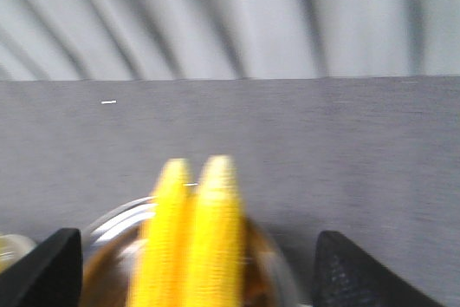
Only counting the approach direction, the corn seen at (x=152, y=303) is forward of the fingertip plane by 21 cm.
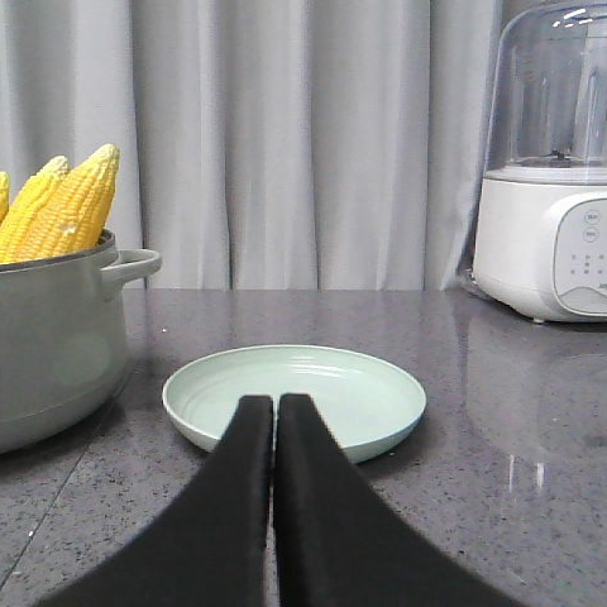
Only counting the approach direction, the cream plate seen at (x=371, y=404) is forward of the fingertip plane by 33 cm.
